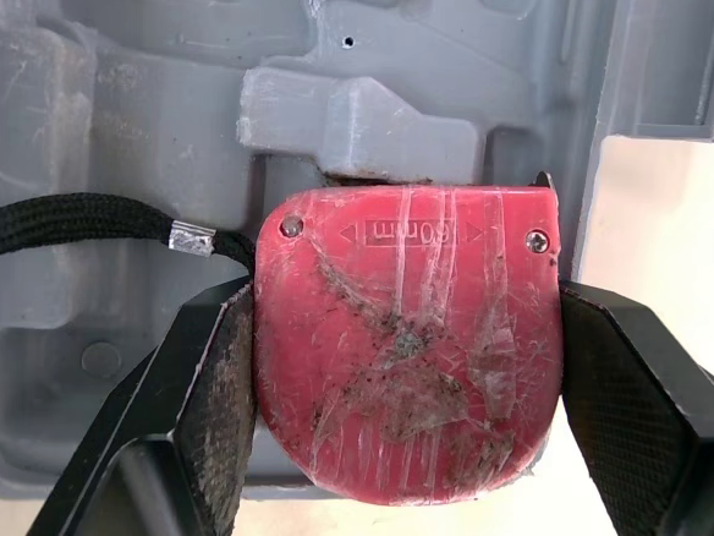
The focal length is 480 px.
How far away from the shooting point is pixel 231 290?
8.5cm

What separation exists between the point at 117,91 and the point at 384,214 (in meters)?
0.053

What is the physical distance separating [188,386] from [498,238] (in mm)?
58

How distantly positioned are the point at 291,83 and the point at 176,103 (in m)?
0.022

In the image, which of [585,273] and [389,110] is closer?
[389,110]

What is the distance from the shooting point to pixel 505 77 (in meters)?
0.096

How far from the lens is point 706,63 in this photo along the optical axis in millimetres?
89

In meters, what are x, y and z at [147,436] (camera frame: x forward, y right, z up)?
(0.056, -0.025, -0.020)

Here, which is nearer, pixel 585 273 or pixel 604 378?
pixel 604 378

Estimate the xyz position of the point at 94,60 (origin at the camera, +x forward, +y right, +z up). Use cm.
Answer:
(8.4, -4.6, 3.7)

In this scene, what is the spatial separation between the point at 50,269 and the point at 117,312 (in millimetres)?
14

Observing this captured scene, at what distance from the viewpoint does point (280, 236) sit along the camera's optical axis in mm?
88

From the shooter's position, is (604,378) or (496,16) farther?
(496,16)

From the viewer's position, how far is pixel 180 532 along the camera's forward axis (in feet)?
0.199

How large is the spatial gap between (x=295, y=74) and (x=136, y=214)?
0.039 m

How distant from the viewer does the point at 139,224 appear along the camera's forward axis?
9.0 cm

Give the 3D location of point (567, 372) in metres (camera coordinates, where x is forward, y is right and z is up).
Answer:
(0.088, 0.039, -0.019)

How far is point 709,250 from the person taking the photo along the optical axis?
0.402ft

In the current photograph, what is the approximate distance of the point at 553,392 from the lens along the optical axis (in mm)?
85

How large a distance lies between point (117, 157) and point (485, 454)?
0.277 feet

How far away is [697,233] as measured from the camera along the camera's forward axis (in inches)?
4.75
